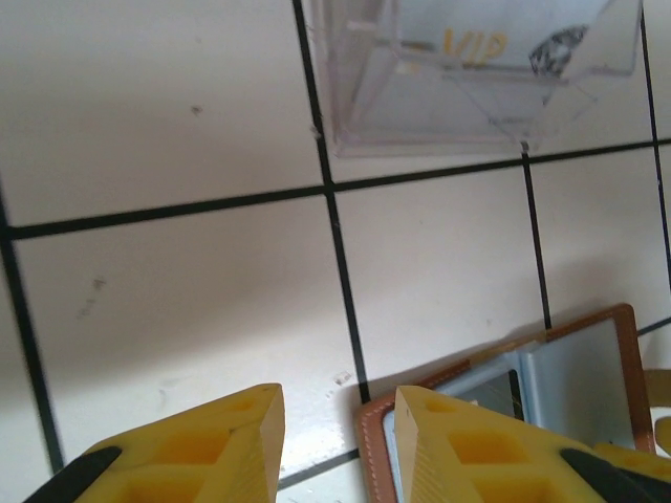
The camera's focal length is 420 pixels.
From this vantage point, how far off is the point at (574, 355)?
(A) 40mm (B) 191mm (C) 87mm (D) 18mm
(B) 191mm
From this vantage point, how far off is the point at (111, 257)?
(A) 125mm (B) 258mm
(A) 125mm
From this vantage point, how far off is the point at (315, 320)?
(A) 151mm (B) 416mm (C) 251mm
(A) 151mm
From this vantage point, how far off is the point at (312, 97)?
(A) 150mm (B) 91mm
(A) 150mm
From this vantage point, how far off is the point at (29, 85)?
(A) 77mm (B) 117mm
(B) 117mm
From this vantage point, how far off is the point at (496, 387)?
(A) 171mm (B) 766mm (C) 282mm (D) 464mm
(A) 171mm
